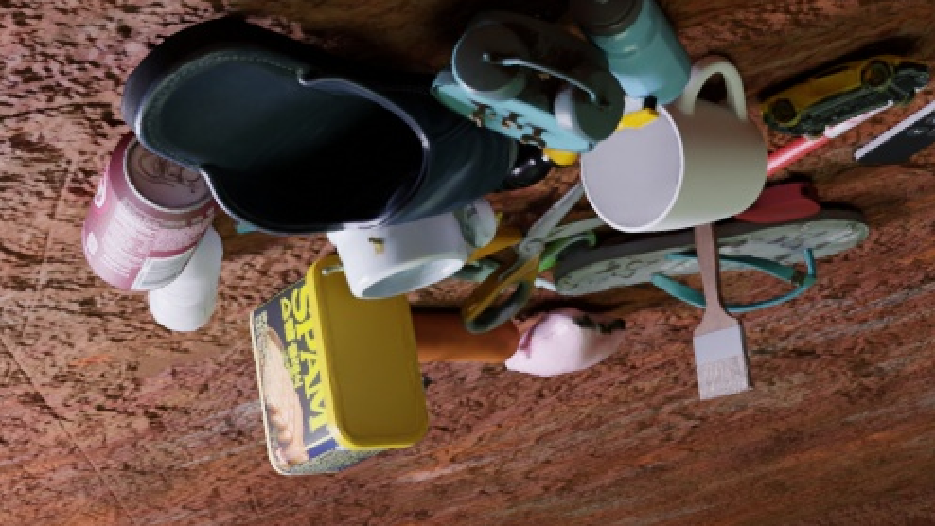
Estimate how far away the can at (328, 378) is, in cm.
122.1
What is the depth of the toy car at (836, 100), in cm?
105.9
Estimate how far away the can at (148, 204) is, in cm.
95.8
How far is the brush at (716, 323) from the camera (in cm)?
121.9
